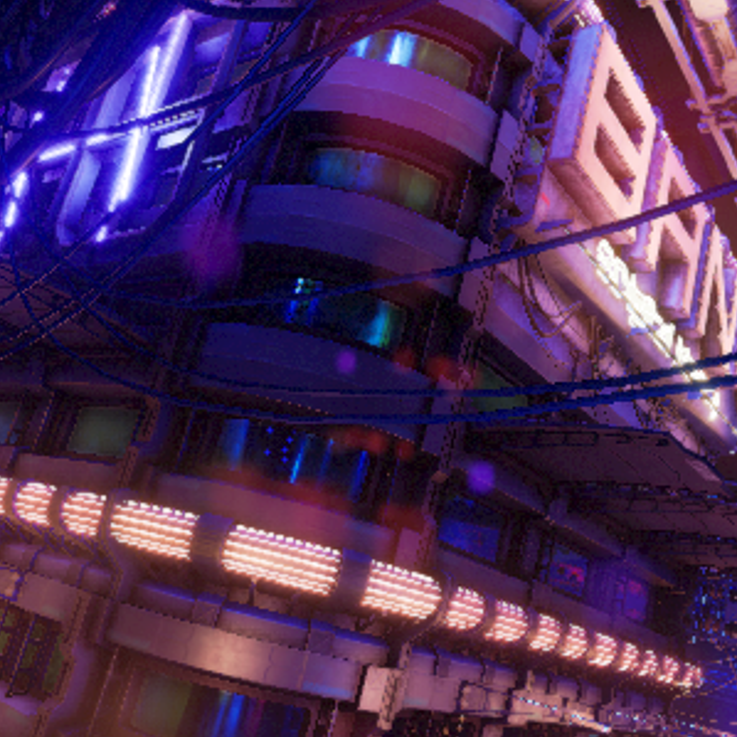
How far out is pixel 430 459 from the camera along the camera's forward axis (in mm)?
15037

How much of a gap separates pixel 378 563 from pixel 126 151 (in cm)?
1188

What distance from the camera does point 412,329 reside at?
15651 millimetres

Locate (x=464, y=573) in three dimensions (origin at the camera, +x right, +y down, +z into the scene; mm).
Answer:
(2030, 4262, 16016)

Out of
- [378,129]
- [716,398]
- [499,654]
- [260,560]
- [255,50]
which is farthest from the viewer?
[716,398]

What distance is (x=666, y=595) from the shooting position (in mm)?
25300

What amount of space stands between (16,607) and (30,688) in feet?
5.90

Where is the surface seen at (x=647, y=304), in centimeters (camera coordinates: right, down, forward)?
(730, -162, 2031)

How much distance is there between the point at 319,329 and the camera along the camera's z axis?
1516 cm

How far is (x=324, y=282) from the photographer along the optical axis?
15.7 metres

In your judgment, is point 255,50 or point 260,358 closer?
point 260,358

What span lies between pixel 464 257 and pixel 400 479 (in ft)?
15.1

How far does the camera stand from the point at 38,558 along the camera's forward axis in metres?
16.4

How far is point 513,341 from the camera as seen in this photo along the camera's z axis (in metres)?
17.5

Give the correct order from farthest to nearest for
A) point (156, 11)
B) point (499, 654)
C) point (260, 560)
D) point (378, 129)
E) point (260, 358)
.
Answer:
1. point (499, 654)
2. point (378, 129)
3. point (260, 358)
4. point (260, 560)
5. point (156, 11)

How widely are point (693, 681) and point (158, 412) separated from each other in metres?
19.6

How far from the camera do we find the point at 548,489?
60.0 feet

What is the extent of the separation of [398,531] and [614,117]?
1019cm

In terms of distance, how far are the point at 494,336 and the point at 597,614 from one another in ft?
29.9

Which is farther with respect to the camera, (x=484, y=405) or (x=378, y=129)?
(x=484, y=405)

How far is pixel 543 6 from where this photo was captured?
18.0 m

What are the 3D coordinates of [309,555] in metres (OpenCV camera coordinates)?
(-0.93, 3.10, 12.84)

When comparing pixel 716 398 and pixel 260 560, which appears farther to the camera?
pixel 716 398
